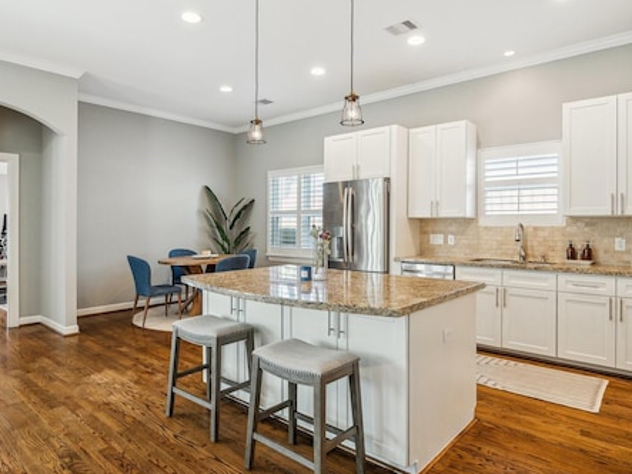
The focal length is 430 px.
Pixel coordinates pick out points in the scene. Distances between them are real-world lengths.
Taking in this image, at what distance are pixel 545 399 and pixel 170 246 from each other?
17.9ft

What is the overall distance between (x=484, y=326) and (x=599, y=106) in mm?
2248

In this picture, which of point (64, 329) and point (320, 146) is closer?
point (64, 329)

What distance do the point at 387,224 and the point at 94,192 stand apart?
13.2 feet

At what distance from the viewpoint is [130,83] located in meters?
5.27

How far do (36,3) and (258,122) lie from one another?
1982 millimetres

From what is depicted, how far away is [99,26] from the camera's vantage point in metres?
3.73

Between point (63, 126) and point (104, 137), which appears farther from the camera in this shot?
point (104, 137)

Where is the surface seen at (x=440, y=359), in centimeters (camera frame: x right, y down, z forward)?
(69, 68, 248)

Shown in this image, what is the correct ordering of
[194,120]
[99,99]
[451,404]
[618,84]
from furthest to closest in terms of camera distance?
[194,120] → [99,99] → [618,84] → [451,404]

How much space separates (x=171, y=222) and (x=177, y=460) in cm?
494

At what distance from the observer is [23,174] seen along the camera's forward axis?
525cm

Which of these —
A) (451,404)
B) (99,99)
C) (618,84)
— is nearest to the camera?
(451,404)

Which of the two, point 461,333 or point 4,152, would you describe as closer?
point 461,333

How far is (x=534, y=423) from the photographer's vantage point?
9.52 feet

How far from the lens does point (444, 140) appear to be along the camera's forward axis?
15.8ft

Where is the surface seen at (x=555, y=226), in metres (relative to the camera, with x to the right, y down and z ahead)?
(2.39, -0.11, 4.45)

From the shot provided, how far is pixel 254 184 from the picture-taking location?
7424 millimetres

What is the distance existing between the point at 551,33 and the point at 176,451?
4.49 m

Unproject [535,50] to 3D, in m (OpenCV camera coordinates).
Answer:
(2.16, -1.84, 4.34)

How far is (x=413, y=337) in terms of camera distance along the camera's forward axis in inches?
87.2

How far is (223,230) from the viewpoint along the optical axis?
7.34 metres

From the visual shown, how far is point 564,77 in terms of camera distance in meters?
4.35
